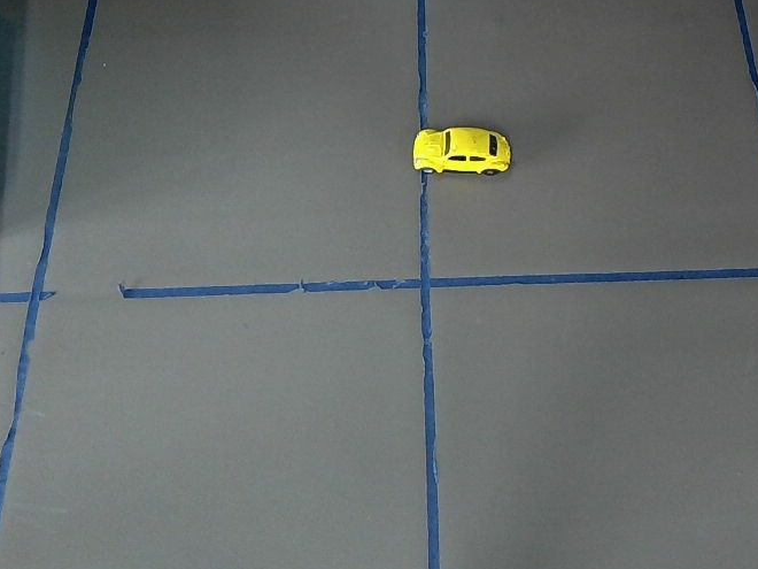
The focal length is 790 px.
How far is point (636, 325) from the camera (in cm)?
82.2
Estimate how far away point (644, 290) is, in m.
0.840
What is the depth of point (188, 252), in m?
0.838
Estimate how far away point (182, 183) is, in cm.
86.9
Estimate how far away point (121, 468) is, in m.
0.750
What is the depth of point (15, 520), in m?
0.726
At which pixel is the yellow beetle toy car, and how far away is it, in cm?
(485, 151), 86.7 cm
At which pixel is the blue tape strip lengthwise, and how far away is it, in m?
(432, 535), 0.735 m
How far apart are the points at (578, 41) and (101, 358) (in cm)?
63.1
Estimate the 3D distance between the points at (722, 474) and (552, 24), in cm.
54.0
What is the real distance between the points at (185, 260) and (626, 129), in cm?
50.8
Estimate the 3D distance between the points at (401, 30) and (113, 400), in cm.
51.2
